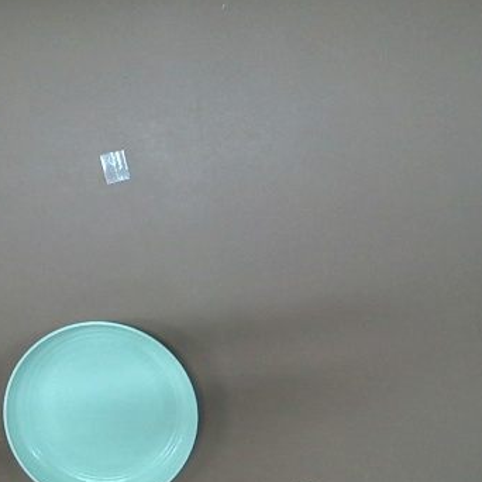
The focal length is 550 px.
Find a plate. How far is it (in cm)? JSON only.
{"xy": [100, 412], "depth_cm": 57.7}
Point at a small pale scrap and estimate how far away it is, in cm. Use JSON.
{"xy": [114, 165], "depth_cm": 54.6}
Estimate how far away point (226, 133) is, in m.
0.539
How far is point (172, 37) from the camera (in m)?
0.528
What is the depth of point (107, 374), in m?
0.571
